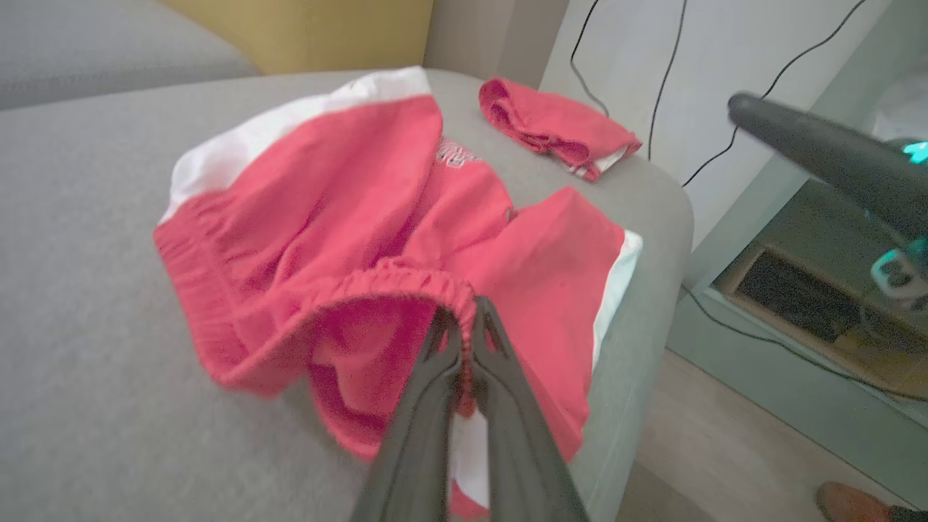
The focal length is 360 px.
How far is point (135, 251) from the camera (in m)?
0.165
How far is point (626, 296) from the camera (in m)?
0.273
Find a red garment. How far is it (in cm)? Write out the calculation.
Position in the image: (549, 122)
Endpoints: (482, 86), (617, 160)
Size in pixels = √((617 - 482)² + (160 - 86)²) = 154 px
Real size ≈ 18.4 cm
Depth = focal length · real size / size in pixels = 360 · 18.4 / 154 = 43.0 cm
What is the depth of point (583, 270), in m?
0.239
